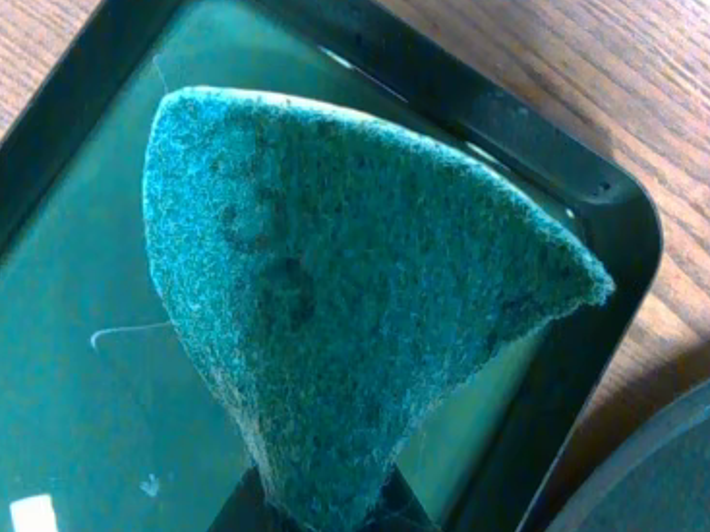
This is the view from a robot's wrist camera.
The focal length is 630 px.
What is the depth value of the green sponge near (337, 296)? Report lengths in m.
That's 0.075 metres.

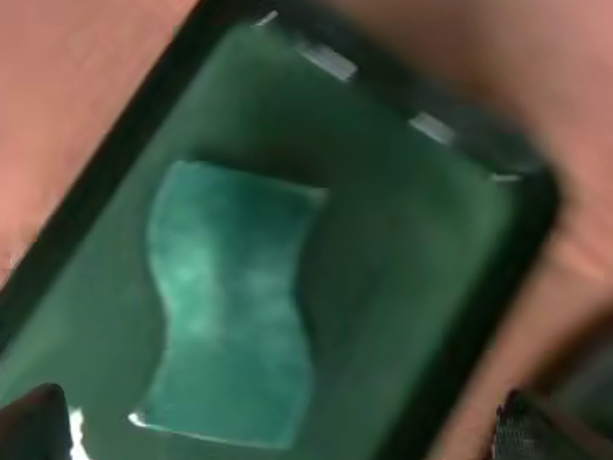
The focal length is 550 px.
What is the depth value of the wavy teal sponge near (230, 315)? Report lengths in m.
That's 0.255 metres.

